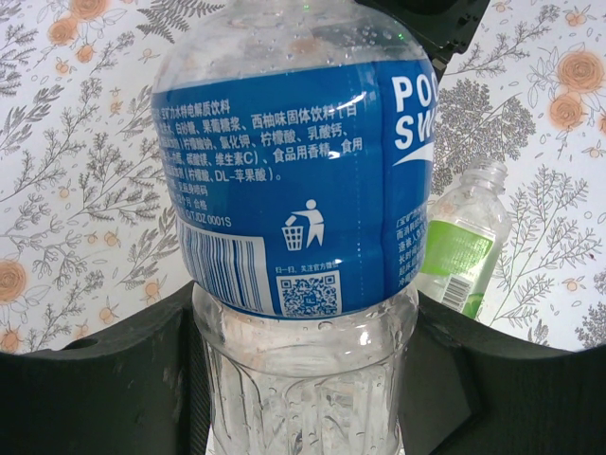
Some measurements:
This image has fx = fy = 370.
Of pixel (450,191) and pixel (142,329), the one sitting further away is pixel (450,191).
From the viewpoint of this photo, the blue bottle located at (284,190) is 67 millimetres away.
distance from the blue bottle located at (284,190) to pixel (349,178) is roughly 12 millimetres
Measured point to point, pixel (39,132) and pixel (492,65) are 442 millimetres apart.
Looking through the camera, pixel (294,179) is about 67 millimetres away.
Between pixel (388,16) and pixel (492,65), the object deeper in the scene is pixel (492,65).
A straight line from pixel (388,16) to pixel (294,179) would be 198 millimetres long.
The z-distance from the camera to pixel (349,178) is 68 millimetres.
